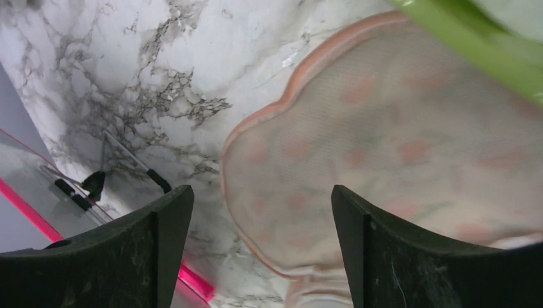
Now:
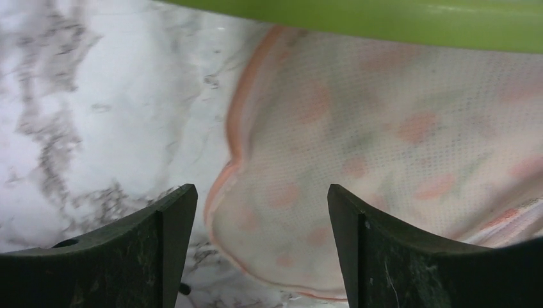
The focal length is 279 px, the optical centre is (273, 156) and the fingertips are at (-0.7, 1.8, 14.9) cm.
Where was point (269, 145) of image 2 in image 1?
[311, 103]
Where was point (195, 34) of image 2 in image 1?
[318, 2]
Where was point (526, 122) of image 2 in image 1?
[485, 192]
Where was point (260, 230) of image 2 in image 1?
[260, 168]
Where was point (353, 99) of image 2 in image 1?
[383, 102]
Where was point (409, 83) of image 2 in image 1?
[424, 111]
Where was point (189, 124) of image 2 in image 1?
[271, 59]
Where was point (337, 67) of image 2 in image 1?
[386, 72]
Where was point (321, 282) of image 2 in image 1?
[271, 246]
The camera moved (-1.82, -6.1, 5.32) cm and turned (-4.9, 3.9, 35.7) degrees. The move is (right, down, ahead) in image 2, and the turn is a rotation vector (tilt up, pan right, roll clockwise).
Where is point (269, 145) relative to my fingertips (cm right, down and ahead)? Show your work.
Match in image 1: (311, 103)
Lens distortion: small
With the camera's turn undone = (311, 103) rotated by (4.9, -3.9, -35.7) degrees = (248, 73)
Shift in y = 73 − 145 = -72 px
Pixels from centre = 73 − 156 = -83 px
Depth = (focal length × move down − pixels from centre × move ahead) ÷ shift = (279 × (-6.1) − (-83) × 5.32) ÷ (-72) = (-1701.9 − (-441.56)) ÷ (-72) = -1260.34 ÷ (-72) = 17.5 cm
Right of the camera = (x − centre x) × depth ÷ focal length = (269 − 273) × 17.5 ÷ 279 = -0.3 cm
Down from the camera = (y − centre y) × depth ÷ focal length = (145 − 156) × 17.5 ÷ 279 = -0.7 cm
From the fingertips = (right, down, depth) − fingertips = (-0.3, -0.7, 17.5) − (-0.7, 1.8, 14.9) = (0.4, -2.5, 2.6) cm
Would closing now pinch that exact spot? no
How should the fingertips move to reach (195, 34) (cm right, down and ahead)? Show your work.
Match in image 1: (318, 2)
Lens distortion: small
With the camera's turn undone = (318, 2) rotated by (4.9, -3.9, -35.7) degrees = (191, -21)
Shift in y = -21 − 34 = -55 px
Pixels from centre = -21 − 156 = -177 px
Depth = (focal length × move down − pixels from centre × move ahead) ÷ shift = (279 × (-6.1) − (-177) × 5.32) ÷ (-55) = (-1701.9 − (-941.64)) ÷ (-55) = -760.26 ÷ (-55) = 13.8 cm
Right of the camera = (x − centre x) × depth ÷ focal length = (195 − 273) × 13.8 ÷ 279 = -3.9 cm
Down from the camera = (y − centre y) × depth ÷ focal length = (34 − 156) × 13.8 ÷ 279 = -6.0 cm
From the fingertips = (right, down, depth) − fingertips = (-3.9, -6.0, 13.8) − (-0.7, 1.8, 14.9) = (-3.2, -7.8, -1.1) cm
Would closing now pinch that exact spot? no
